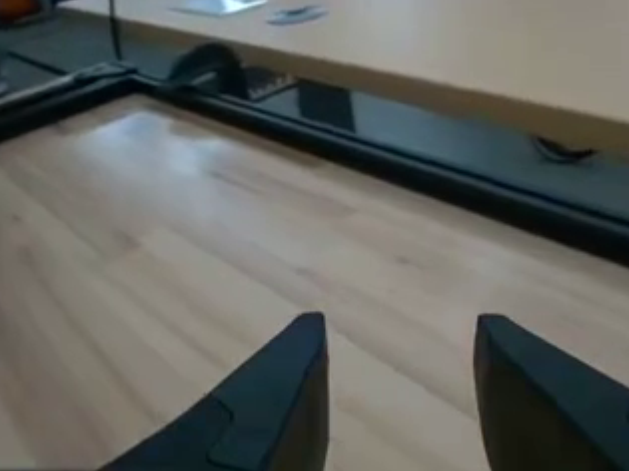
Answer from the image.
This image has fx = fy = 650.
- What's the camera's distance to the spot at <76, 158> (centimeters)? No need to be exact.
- 61 centimeters
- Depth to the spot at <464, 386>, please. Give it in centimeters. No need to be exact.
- 29 centimeters
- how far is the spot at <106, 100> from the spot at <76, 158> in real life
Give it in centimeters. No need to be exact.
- 17 centimeters
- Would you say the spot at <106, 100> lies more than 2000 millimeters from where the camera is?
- no
